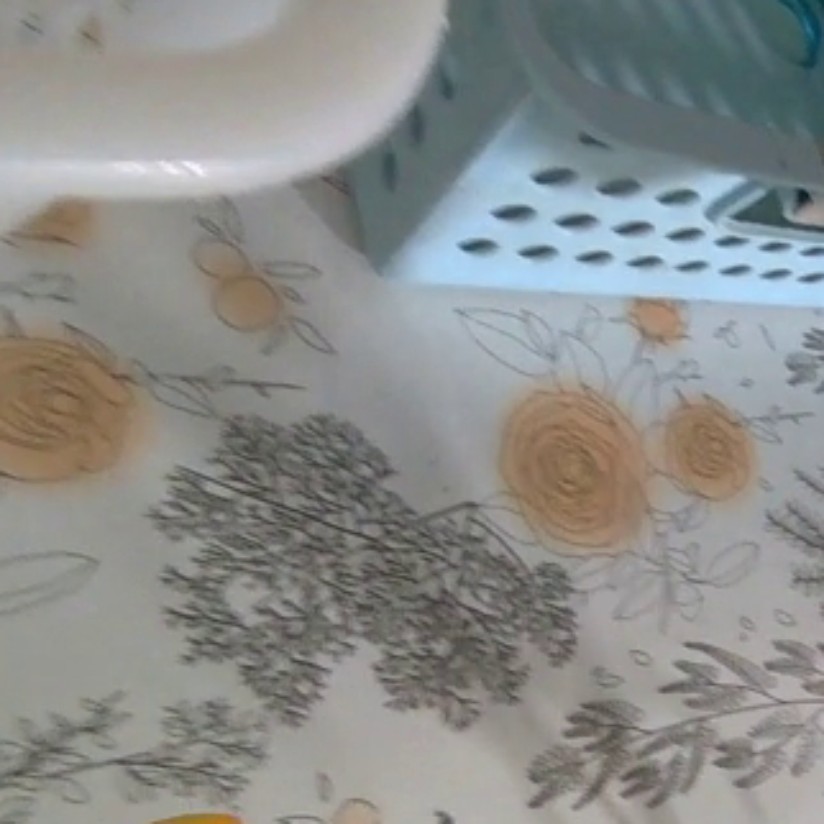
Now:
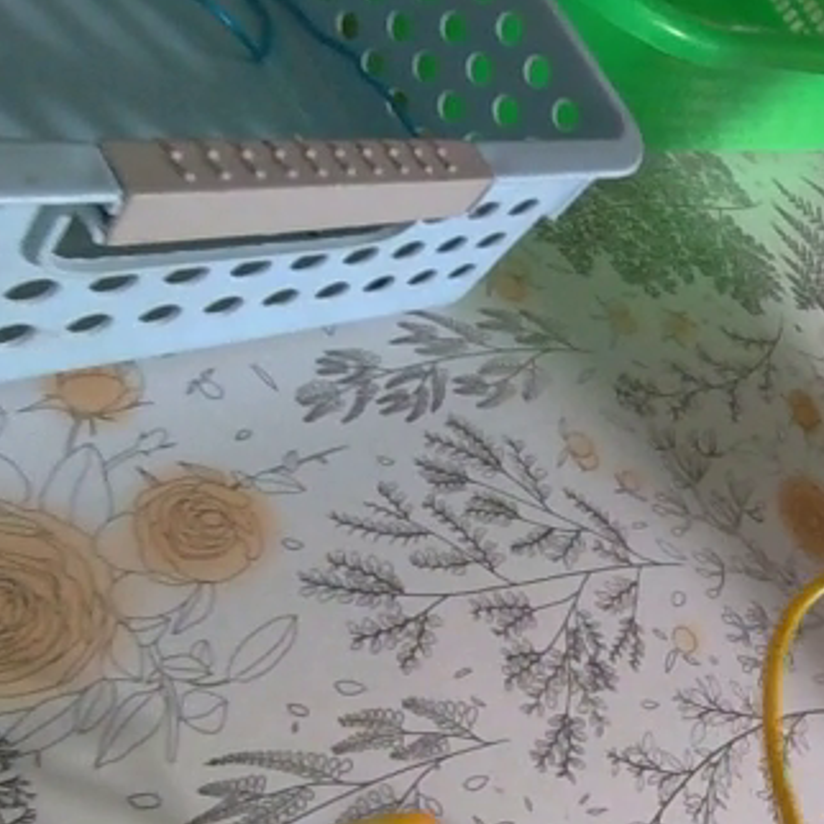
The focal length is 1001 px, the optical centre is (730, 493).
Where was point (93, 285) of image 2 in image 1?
[719, 240]
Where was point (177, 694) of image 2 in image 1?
[673, 581]
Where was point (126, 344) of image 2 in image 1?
[694, 286]
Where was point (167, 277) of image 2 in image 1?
[763, 245]
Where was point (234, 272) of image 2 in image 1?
[803, 252]
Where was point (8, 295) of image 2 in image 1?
[669, 235]
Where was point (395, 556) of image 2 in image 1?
out of view
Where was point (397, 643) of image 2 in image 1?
[822, 593]
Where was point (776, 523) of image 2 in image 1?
out of view
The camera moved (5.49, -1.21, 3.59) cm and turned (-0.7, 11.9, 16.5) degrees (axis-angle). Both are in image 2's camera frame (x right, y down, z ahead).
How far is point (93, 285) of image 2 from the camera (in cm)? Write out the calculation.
Match in image 1: (719, 240)
Lens distortion: too large to triangulate
Depth by eye ≈ 18.8 cm
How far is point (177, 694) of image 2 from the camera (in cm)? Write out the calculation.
Match in image 1: (673, 581)
Lens distortion: small
Corrected for the turn = (673, 581) rotated by (0.7, -11.9, -16.5) degrees = (489, 615)
Shift in x = 489 − 177 = 312 px
Pixels from centre = 489 − 730 = -241 px
Depth = (focal length × move right − pixels from centre × move ahead) / shift = (1001 × 5.49 − (-241) × 3.59) / 312 = (5495.49 − (-865.19)) / 312 = 6360.68 / 312 = 20.4 cm
